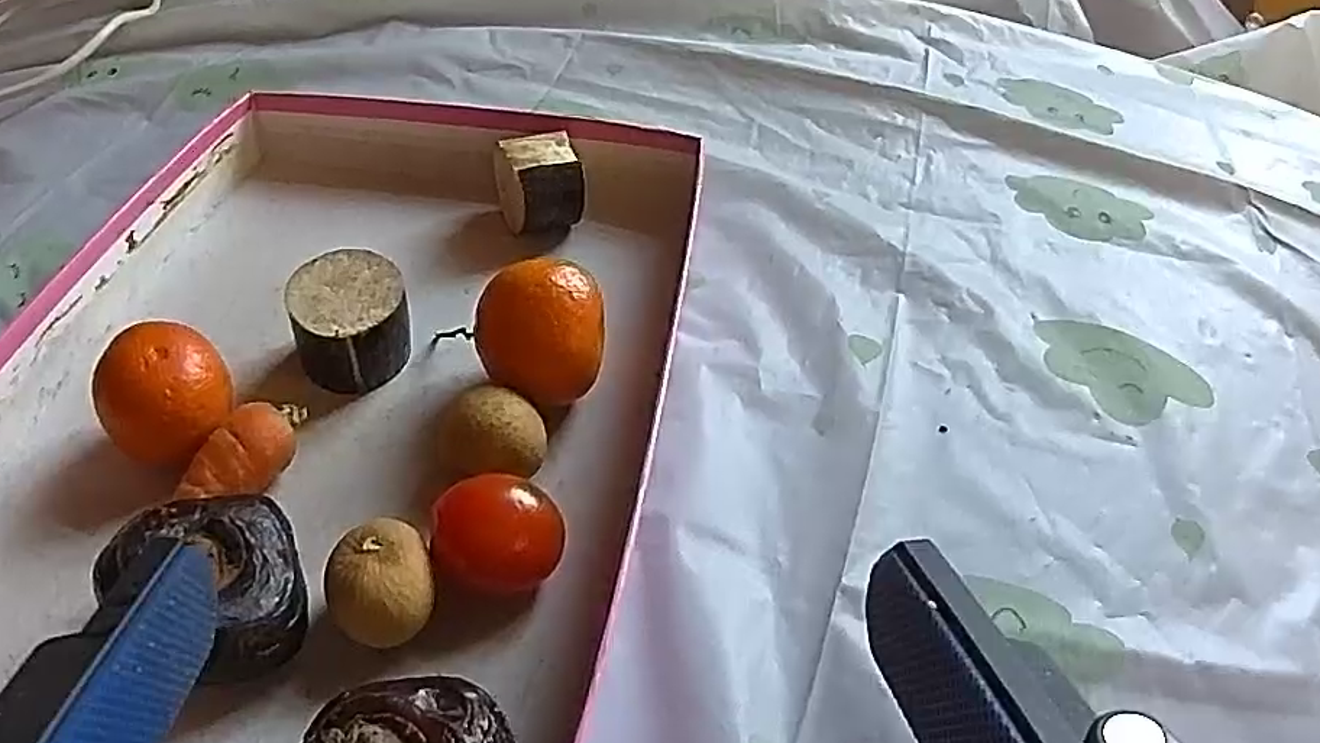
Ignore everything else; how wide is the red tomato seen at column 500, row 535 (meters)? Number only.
0.030
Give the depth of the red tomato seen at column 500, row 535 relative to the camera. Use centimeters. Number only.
18.9
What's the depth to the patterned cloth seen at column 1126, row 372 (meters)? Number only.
0.246
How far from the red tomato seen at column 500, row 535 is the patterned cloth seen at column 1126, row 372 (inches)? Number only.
8.3
